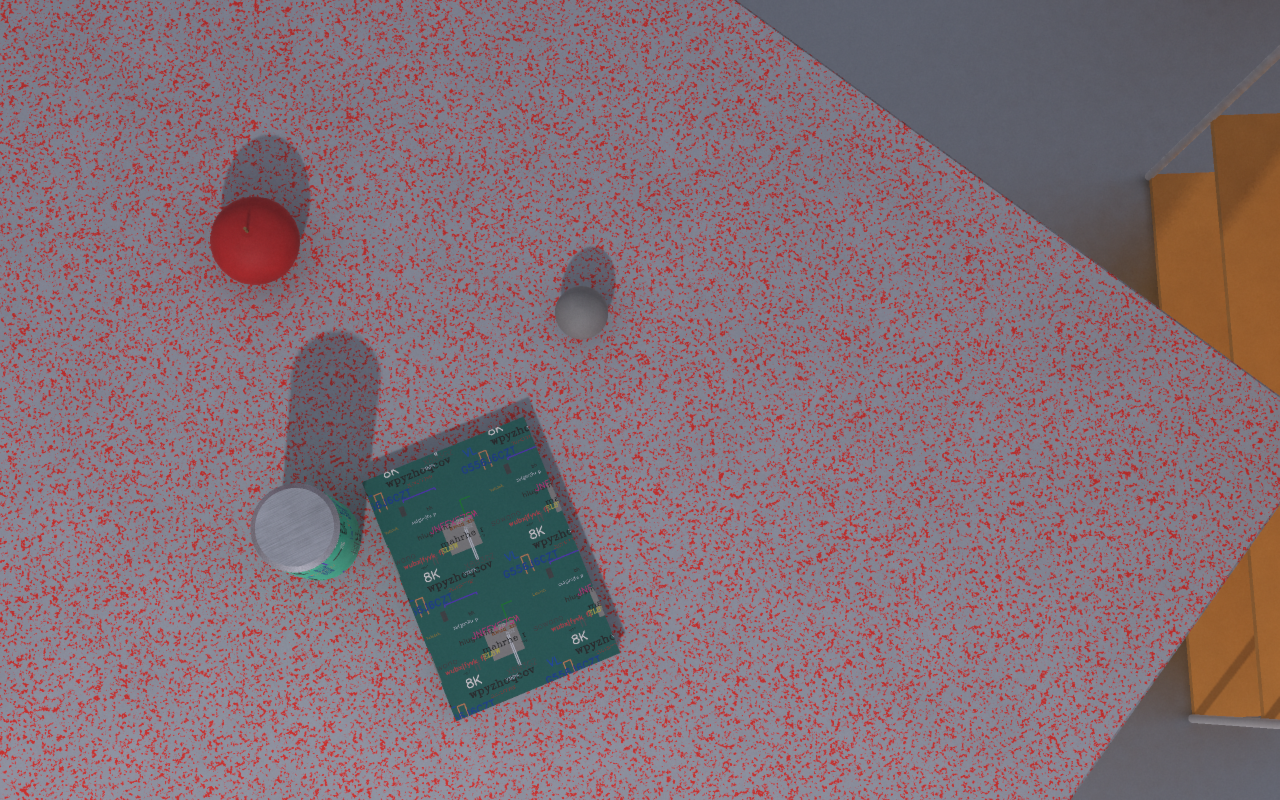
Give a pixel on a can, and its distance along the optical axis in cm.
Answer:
(305, 532), 139.4 cm

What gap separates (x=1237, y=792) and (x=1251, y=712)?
0.103m

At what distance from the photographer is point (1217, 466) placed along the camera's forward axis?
1.532 meters

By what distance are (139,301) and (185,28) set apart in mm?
233

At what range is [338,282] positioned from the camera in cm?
154.6

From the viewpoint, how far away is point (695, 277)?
5.085 feet

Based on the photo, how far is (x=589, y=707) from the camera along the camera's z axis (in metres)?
1.498

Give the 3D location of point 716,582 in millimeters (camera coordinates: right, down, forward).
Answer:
(61, 145, 1514)

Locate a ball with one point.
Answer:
(581, 312)

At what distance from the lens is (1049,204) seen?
2.528 meters

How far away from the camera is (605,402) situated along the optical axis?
1534mm

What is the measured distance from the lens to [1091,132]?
2.543 meters

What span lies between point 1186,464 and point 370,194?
698 mm

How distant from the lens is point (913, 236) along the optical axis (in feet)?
5.108

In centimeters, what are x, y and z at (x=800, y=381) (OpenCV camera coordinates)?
(13.0, -1.5, 153.8)

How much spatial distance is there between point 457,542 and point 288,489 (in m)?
0.160
